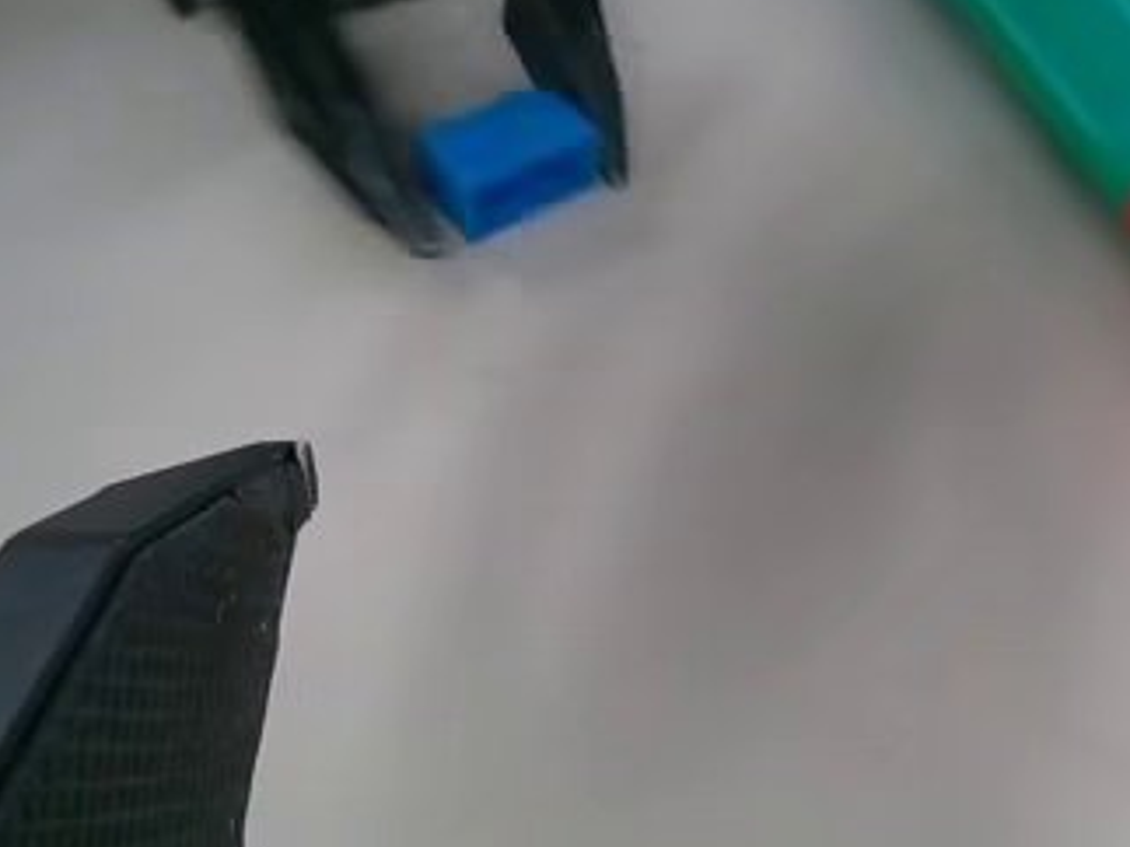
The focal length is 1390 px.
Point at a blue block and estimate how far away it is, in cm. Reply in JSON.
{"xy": [509, 159], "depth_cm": 26.2}
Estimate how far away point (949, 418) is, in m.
0.255
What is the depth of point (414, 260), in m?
0.270
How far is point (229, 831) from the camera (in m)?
0.087
